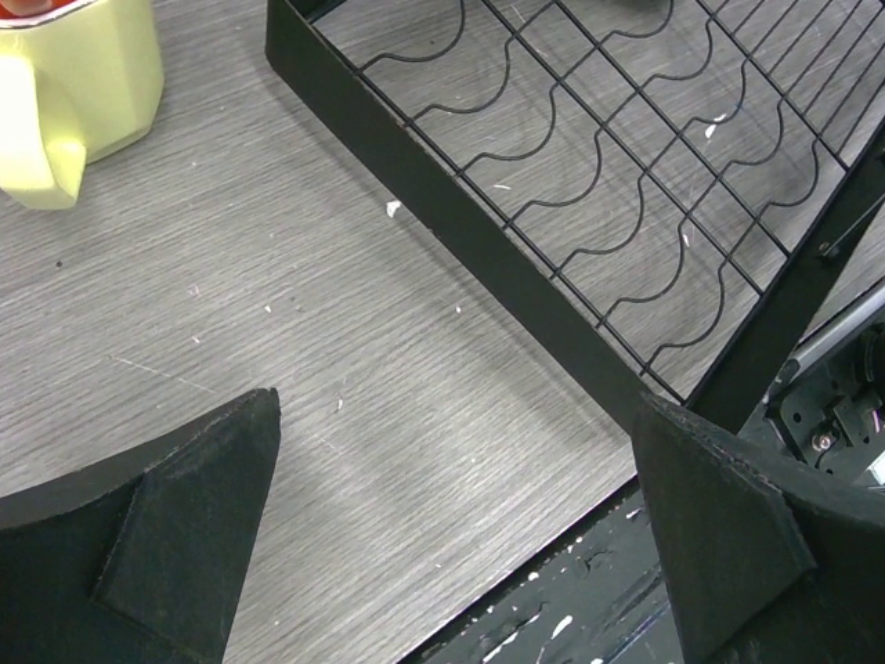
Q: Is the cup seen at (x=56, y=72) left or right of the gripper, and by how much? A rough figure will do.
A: 5 inches left
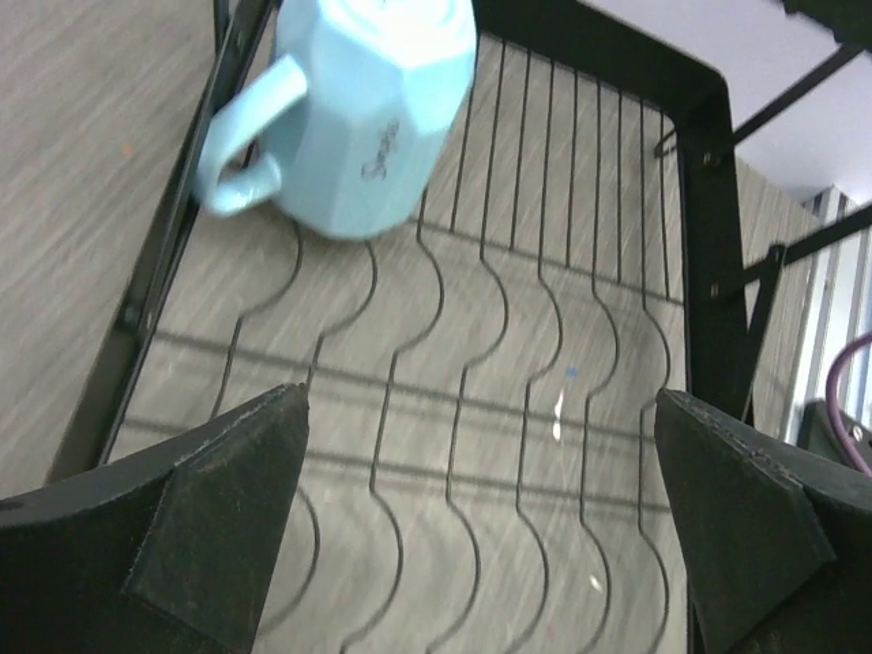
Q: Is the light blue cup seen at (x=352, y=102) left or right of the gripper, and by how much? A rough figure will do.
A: 2 inches left
